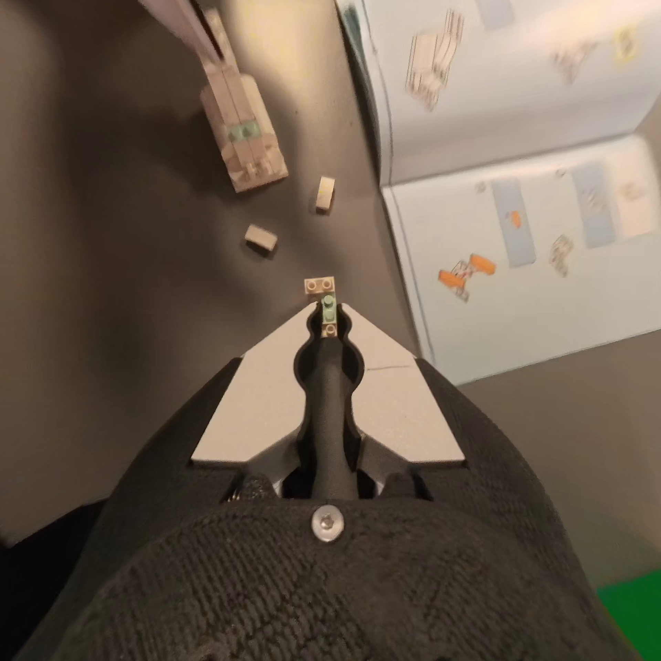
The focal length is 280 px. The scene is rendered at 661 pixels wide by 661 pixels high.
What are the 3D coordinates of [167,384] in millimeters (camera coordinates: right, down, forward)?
(-91, 30, 154)

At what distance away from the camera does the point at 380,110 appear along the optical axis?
0.147 m

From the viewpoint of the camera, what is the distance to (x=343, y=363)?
0.111 m

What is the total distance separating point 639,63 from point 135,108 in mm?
283

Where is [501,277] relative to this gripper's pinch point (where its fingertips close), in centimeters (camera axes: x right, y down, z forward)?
(10.5, -1.9, 1.7)

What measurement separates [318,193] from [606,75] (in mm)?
172

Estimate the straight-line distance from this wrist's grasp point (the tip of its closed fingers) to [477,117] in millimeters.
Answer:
133

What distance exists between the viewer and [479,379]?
17.1cm

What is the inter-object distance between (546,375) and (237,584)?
0.659 feet

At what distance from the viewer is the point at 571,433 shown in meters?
0.176

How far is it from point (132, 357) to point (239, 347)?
0.189 feet

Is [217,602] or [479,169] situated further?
[479,169]

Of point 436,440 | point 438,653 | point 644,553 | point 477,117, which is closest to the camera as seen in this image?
point 438,653

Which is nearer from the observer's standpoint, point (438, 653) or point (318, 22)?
point (438, 653)

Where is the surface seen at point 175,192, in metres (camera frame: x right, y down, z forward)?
(-0.088, -0.078, 0.157)

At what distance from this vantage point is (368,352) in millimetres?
99

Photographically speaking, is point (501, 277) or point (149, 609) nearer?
point (149, 609)

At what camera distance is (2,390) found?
14.6cm

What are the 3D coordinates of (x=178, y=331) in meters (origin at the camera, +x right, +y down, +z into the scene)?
(-0.085, 0.001, 0.156)

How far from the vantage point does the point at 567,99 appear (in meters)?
0.156

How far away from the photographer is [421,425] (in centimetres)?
7.2

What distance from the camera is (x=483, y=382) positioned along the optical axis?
0.563 ft

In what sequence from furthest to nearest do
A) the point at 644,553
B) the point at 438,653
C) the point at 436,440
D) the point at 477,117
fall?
1. the point at 644,553
2. the point at 477,117
3. the point at 436,440
4. the point at 438,653

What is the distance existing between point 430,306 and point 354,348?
0.086m

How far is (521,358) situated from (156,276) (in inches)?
8.76

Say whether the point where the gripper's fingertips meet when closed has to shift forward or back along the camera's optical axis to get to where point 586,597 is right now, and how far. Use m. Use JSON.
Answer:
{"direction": "back", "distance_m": 0.109}

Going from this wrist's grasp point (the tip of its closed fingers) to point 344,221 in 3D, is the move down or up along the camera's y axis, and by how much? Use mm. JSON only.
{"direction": "up", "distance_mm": 52}
